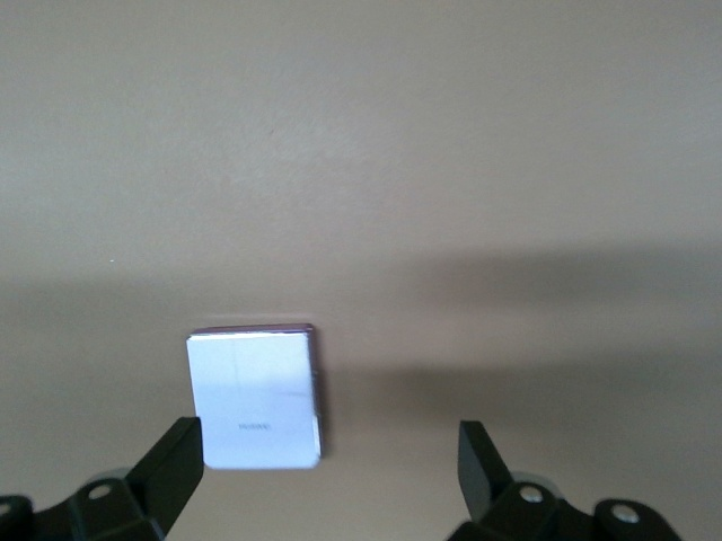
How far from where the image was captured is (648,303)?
233 millimetres

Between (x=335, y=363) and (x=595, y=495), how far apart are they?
0.557 feet

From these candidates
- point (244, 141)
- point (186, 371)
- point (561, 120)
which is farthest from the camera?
point (186, 371)

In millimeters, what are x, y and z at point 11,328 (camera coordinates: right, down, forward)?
(-239, 38, 293)

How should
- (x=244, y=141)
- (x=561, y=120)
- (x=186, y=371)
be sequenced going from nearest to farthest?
(x=561, y=120) → (x=244, y=141) → (x=186, y=371)

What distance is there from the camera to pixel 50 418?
298 millimetres

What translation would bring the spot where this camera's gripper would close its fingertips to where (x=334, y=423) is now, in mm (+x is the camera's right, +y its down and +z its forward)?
(-7, 34, 106)

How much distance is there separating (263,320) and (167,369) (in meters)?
0.075

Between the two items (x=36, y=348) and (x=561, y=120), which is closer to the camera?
(x=561, y=120)

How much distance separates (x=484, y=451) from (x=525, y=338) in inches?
5.27

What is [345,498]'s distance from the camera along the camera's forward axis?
0.904 ft

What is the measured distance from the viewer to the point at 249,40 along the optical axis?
0.245 metres

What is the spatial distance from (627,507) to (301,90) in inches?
9.22

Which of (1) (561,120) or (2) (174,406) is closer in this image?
(1) (561,120)

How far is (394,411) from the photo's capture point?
0.862 ft

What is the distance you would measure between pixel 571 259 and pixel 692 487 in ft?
0.482

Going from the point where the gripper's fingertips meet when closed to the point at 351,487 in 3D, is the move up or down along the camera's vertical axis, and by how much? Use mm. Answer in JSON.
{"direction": "down", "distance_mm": 76}

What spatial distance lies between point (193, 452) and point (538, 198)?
20.2cm

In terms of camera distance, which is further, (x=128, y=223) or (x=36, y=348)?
(x=36, y=348)

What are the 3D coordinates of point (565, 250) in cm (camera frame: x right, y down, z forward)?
(10.9, -1.2, 23.6)

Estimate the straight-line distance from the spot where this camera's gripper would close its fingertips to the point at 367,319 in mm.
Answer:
100

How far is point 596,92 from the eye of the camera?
223mm

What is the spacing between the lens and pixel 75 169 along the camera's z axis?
0.271 meters

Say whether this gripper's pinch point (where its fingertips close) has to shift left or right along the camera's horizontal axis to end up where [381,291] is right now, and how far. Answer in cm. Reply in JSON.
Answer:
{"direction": "right", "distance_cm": 2.1}

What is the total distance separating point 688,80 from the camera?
21.6 cm

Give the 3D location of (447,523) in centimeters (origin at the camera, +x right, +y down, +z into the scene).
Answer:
(5.2, 15.5, 26.8)

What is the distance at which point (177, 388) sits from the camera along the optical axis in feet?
0.925
